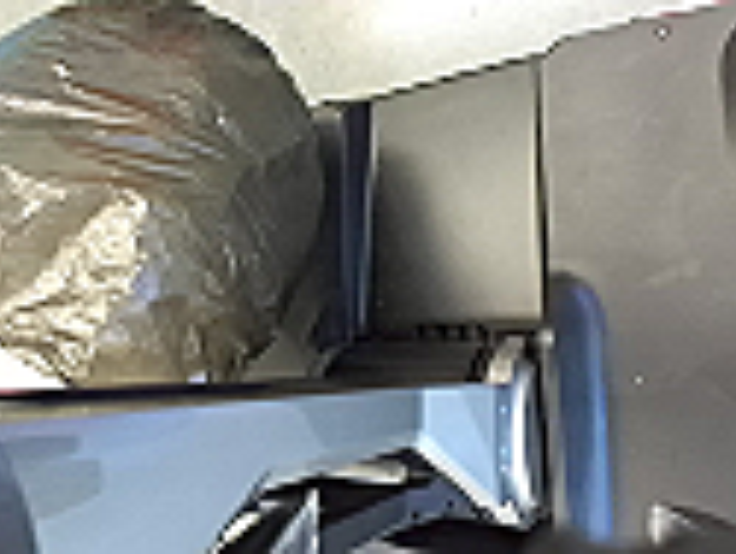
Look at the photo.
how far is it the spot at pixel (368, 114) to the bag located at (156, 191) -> Around 292 mm
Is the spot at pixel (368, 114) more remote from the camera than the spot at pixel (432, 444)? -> Yes
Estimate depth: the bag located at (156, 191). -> Around 307 mm
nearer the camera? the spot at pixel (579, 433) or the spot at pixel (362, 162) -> The spot at pixel (579, 433)
